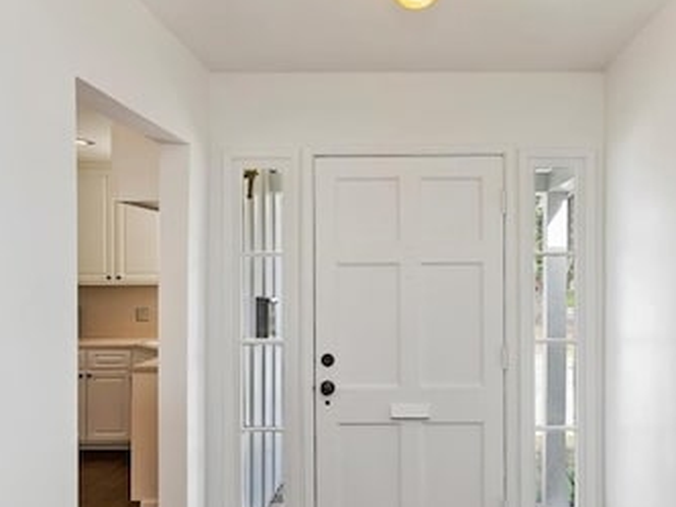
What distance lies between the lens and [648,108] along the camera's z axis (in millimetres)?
2516

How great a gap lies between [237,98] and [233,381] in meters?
1.39

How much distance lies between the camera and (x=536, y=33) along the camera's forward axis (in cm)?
263

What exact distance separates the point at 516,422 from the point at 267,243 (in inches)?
60.1

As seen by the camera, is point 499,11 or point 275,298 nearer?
point 499,11

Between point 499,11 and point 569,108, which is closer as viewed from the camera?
point 499,11

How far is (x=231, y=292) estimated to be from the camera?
3257 mm

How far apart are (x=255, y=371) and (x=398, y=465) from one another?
85cm

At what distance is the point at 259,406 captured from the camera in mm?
3268

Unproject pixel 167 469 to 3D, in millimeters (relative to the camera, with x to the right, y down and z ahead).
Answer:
(-745, 964, 2932)

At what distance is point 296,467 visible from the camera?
3.19 metres

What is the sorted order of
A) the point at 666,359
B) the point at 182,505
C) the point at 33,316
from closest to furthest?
the point at 33,316 → the point at 666,359 → the point at 182,505

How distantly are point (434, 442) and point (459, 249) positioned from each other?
970mm

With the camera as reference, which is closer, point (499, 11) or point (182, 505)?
point (499, 11)

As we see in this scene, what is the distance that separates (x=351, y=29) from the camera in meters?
2.66

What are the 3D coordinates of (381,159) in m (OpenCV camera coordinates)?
(0.23, -0.46, 3.22)

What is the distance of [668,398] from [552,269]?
3.36ft

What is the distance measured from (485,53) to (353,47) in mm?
588

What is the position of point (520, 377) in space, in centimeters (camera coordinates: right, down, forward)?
(90, 62, 310)

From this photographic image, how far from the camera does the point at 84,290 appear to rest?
611cm

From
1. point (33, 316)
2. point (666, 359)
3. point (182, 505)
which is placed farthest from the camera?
point (182, 505)

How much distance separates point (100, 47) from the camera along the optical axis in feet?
7.12

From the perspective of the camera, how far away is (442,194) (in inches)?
125
